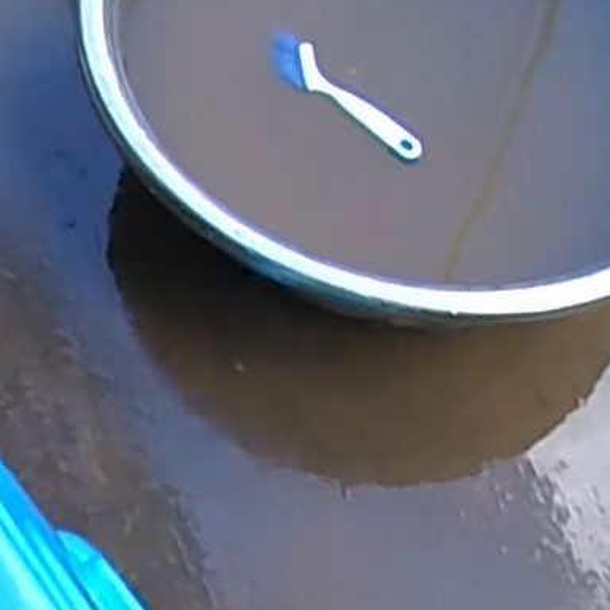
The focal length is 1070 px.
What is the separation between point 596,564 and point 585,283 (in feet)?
0.856

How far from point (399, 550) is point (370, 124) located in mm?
369

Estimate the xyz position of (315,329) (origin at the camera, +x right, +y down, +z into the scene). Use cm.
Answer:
(0.9, 2.2, 96.8)

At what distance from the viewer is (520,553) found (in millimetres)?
921

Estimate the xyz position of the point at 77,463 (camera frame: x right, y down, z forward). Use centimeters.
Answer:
(-19.4, 13.5, 91.0)

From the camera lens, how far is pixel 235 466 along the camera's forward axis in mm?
933

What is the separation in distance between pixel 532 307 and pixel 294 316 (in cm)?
24.7

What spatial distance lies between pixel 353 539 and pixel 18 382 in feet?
1.067

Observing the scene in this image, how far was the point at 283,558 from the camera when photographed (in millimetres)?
902

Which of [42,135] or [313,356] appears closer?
[313,356]

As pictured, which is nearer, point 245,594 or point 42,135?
point 245,594

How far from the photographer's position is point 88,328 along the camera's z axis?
0.978 m

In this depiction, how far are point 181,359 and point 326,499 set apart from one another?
0.593 feet

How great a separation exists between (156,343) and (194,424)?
0.089 metres

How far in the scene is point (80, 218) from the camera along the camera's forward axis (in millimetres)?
1024

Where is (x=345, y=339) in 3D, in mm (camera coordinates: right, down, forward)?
(36, 30, 956)

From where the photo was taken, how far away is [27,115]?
1080 mm

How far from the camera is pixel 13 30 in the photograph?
1151mm

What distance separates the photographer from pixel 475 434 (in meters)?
1.015

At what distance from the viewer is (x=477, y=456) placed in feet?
3.411
